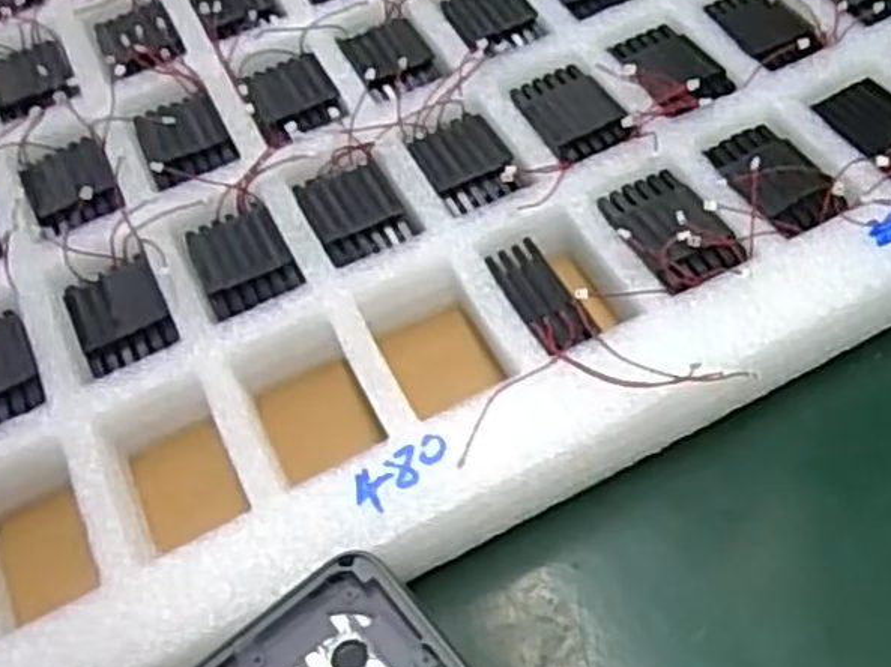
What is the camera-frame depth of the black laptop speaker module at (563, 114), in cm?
29.5
